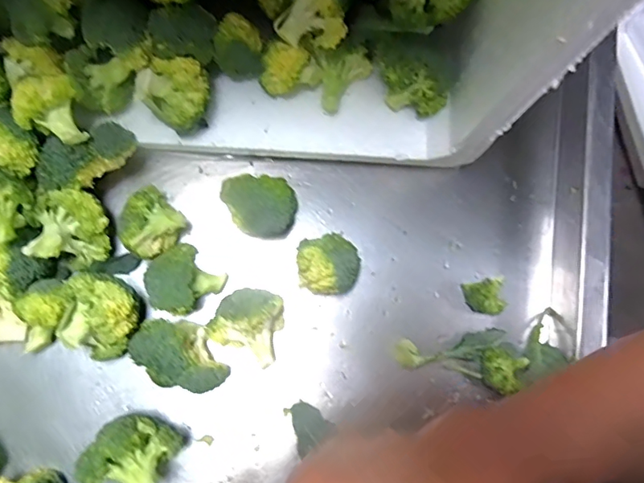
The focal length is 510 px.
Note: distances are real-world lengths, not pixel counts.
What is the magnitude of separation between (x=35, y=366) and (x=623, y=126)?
52.57 inches

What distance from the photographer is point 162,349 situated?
35.5 centimetres

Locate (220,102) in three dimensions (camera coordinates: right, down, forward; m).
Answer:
(-0.084, -0.115, 0.415)

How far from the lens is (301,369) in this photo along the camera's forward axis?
412mm

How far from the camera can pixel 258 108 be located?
1.368 feet

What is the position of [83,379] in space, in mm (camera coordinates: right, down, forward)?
(-194, 112, 395)

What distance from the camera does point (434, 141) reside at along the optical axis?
0.421 metres

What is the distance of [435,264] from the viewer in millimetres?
440

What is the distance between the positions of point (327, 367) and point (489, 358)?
0.130 m

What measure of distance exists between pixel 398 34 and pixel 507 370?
275 mm

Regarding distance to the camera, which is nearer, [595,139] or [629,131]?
[595,139]

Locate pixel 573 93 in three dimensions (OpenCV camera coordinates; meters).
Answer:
(0.208, -0.123, 0.445)

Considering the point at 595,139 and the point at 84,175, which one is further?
the point at 595,139

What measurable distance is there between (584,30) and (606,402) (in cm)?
18.2

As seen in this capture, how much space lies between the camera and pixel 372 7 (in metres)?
0.379

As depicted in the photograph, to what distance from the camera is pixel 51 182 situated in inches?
14.79

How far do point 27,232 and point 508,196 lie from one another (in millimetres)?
403

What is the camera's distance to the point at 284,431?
0.397 meters

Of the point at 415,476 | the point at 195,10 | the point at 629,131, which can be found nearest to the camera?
the point at 415,476

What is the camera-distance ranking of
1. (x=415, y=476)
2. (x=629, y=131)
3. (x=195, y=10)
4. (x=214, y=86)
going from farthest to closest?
1. (x=629, y=131)
2. (x=214, y=86)
3. (x=195, y=10)
4. (x=415, y=476)

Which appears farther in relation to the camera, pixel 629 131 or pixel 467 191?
pixel 629 131

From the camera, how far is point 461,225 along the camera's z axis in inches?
17.56

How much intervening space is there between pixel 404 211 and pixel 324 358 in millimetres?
142
